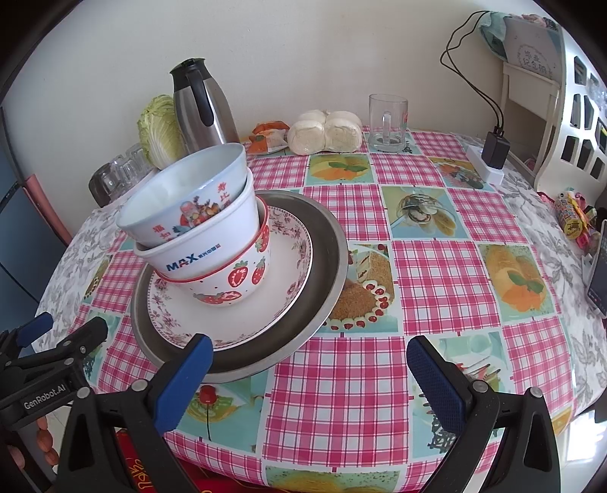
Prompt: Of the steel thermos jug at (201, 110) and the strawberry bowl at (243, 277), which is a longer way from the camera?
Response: The steel thermos jug is further away.

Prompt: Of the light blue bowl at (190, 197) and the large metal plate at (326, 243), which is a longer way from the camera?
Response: The large metal plate is further away.

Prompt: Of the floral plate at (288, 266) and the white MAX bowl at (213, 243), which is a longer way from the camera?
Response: The floral plate is further away.

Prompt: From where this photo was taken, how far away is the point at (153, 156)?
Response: That's 46.4 cm.

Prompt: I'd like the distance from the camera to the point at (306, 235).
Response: Looks like 21.9 cm.

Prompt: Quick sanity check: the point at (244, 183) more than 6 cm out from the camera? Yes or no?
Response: yes

